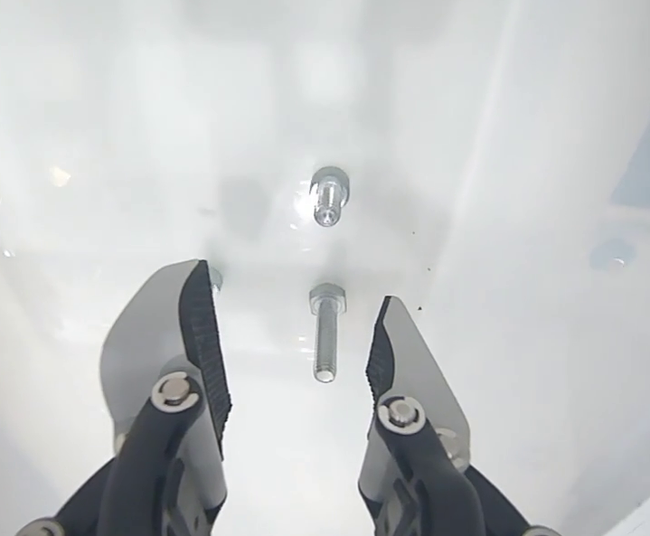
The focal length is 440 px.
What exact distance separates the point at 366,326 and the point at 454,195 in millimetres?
65

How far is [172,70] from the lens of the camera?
12.4 cm

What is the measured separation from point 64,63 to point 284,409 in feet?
0.575

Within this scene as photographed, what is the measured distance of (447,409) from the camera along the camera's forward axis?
0.096 meters

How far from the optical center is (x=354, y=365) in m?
0.197

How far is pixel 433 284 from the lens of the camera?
167 mm

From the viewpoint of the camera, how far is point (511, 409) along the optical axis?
8.44 inches

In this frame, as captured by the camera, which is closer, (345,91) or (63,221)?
(345,91)

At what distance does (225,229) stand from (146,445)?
94mm

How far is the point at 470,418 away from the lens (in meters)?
0.220

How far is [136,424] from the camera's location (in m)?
0.078

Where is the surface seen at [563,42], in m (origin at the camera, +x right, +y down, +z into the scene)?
(0.061, -0.058, 0.118)

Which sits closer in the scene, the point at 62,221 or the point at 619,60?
the point at 619,60

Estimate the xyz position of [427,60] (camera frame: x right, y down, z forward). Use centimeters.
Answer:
(2.7, -5.5, 12.2)

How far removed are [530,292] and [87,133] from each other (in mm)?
166

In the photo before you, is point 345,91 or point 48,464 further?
point 48,464

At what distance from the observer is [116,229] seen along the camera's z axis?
15.7cm
